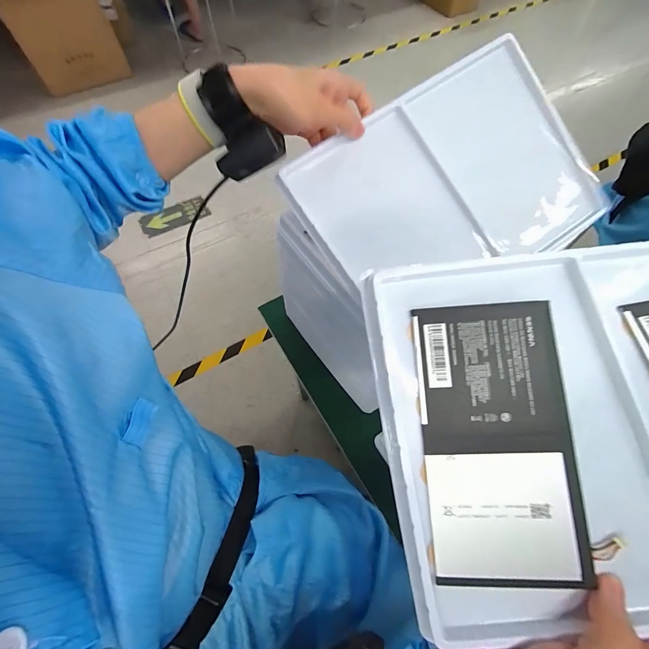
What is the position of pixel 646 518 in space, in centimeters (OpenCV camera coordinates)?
(19.2, 11.6, 19.6)

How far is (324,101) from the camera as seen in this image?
1.050 feet

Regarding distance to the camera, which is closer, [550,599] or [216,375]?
[550,599]

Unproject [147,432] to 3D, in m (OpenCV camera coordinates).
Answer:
(-0.117, 0.071, 0.217)

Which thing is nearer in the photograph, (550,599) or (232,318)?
(550,599)

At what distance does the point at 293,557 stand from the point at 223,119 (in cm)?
42.5

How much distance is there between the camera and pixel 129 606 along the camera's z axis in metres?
0.195

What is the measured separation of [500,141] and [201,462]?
0.542 meters

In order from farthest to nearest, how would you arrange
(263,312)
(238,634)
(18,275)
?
(263,312), (238,634), (18,275)

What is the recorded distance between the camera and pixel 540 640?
0.186m

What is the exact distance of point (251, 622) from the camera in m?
0.293

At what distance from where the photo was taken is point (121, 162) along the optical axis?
1.041ft

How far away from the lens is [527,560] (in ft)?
0.653

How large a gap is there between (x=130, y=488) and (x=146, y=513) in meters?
0.018

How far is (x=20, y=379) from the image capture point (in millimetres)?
176

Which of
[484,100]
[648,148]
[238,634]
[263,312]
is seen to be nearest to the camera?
[238,634]

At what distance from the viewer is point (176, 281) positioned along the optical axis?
1306 mm

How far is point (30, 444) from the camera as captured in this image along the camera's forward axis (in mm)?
175

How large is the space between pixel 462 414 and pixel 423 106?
0.443m

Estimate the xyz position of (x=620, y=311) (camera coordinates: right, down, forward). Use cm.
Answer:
(21.9, -1.0, 24.3)

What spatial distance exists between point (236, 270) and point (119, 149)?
1002 mm

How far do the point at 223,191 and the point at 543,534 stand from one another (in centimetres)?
155.3
